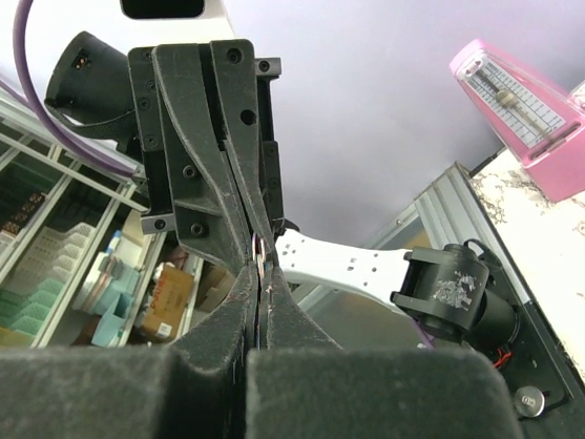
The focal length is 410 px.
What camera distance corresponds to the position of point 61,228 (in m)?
2.416

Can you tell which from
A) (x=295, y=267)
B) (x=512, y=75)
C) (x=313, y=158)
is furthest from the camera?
(x=313, y=158)

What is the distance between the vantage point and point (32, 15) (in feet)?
1.748

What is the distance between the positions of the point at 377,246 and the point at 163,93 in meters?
0.623

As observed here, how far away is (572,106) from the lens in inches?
17.19

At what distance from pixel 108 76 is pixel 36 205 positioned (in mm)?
2413

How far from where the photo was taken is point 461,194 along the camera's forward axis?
63.4 cm

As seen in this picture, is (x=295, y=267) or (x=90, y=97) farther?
(x=295, y=267)

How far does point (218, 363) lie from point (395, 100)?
1.959ft

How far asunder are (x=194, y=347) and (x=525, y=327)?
0.464m

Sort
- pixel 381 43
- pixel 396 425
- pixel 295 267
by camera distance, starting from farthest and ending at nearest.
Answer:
pixel 381 43, pixel 295 267, pixel 396 425

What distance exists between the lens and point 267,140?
22.3 cm

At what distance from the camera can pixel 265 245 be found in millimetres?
158

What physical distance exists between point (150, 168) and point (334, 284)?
31.3 cm

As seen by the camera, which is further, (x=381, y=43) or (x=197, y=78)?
(x=381, y=43)

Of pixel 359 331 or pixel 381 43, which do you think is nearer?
pixel 381 43

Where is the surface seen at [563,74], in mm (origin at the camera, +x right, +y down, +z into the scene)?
(375, -201, 576)

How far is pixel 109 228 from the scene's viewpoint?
2.468 meters

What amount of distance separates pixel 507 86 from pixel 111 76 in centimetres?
37.9

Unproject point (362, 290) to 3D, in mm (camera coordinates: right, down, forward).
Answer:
(77, 77, 452)

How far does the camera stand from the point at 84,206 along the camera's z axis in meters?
2.612

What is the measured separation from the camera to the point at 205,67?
192 mm

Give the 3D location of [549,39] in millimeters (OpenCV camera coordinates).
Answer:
(339, -237, 549)
